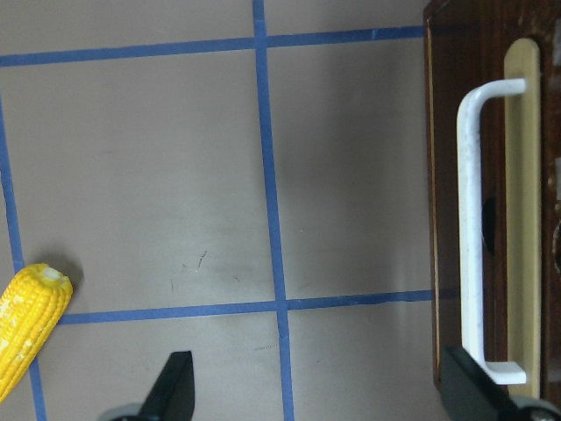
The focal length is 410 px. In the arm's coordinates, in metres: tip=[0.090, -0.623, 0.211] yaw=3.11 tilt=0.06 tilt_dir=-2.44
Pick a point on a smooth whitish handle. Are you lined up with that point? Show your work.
Smooth whitish handle: pixel (505, 373)
Where the gripper would land: (288, 257)
Offset right in the picture ~ 0.110 m
Offset up in the picture ~ -0.038 m
Picture right, in the arm's axes = (cos(yaw), sin(yaw)) = (cos(3.11), sin(3.11)) = (-1.000, 0.032)
Picture up, in the arm's axes = (-sin(yaw), cos(yaw)) = (-0.032, -1.000)
Move = offset right * picture right + offset up * picture up = 0.110 * (-1.000, 0.032) + (-0.038) * (-0.032, -1.000) = (-0.109, 0.042) m
New position = tip + move = (0.090, -0.623) + (-0.109, 0.042) = (-0.019, -0.581) m
Distance to move = sqrt((-0.109)**2 + 0.042**2) = 0.117 m
Lined up (within 0.02 m)? 0.117 >= 0.02, so no
